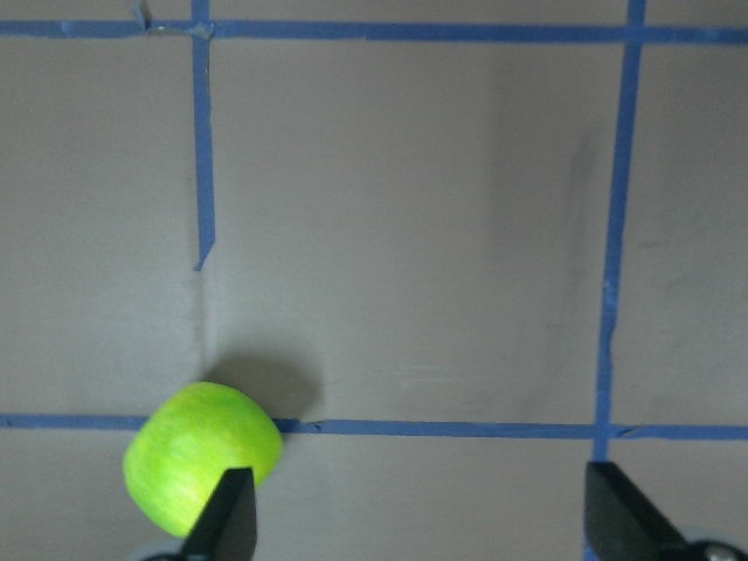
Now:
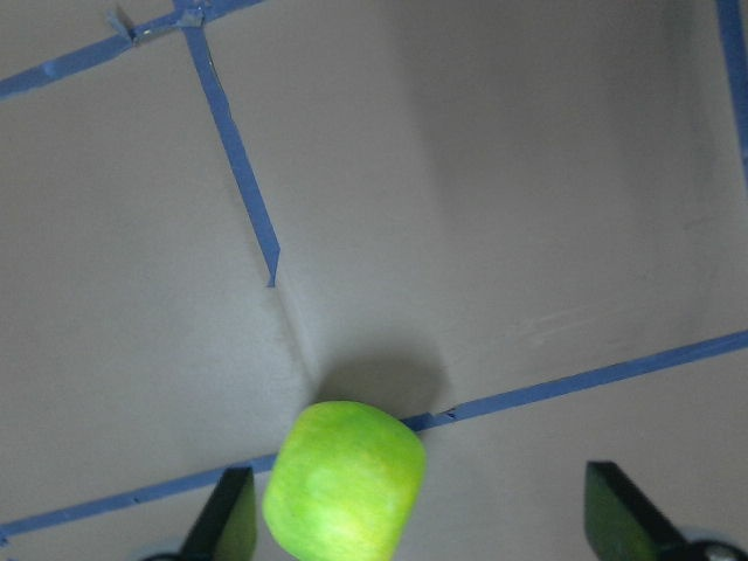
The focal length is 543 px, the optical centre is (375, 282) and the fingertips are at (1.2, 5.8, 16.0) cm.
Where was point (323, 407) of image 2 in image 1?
[207, 386]
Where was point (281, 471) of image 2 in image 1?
[151, 427]
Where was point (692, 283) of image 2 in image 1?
[540, 374]
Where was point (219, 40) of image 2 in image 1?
[220, 56]
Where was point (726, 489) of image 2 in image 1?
[530, 554]
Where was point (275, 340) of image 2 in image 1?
[185, 317]
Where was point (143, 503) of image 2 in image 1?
[14, 428]
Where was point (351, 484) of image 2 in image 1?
[208, 454]
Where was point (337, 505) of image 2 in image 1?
[190, 469]
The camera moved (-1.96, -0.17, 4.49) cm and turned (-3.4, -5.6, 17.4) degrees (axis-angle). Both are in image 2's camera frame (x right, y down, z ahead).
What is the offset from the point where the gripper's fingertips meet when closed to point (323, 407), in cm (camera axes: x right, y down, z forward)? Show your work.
In image 1: (207, 386)
Lens distortion: small
Corrected for the turn = (207, 386) rotated by (3.4, 5.6, -17.4) degrees = (297, 387)
Disparity in x = 297 - 323 = -26 px
Pixels from centre = 297 - 375 = -78 px
Depth = (focal length × move right - pixels from centre × move ahead) / disparity = (543 × (-1.96) - (-78) × 4.49) / (-26) = (-1064.28 - (-350.22)) / (-26) = -714.06 / (-26) = 27.5 cm
Right of the camera = (x - centre x) × depth / focal length = (323 - 375) × 27.5 / 543 = -2.6 cm
Down from the camera = (y - centre y) × depth / focal length = (407 - 282) × 27.5 / 543 = 6.3 cm
Offset = (right, down, depth) - fingertips = (-2.6, 6.3, 27.5) - (1.2, 5.8, 16.0) = (-3.8, 0.5, 11.5) cm
Is that point where the fingertips would close? no
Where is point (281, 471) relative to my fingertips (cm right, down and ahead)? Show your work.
In image 1: (151, 427)
Lens distortion: small
Corrected for the turn = (151, 427) rotated by (3.4, 5.6, -17.4) degrees = (259, 439)
Disparity in y = 439 - 471 = -32 px
Pixels from centre = 439 - 282 = 157 px
Depth = (focal length × move down - pixels from centre × move ahead) / disparity = (543 × (-0.17) - 157 × 4.49) / (-32) = (-92.31 - 704.93) / (-32) = -797.24 / (-32) = 24.9 cm
Right of the camera = (x - centre x) × depth / focal length = (281 - 375) × 24.9 / 543 = -4.3 cm
Down from the camera = (y - centre y) × depth / focal length = (471 - 282) × 24.9 / 543 = 8.7 cm
Offset = (right, down, depth) - fingertips = (-4.3, 8.7, 24.9) - (1.2, 5.8, 16.0) = (-5.5, 2.9, 8.9) cm
Is that point where the fingertips would close? no
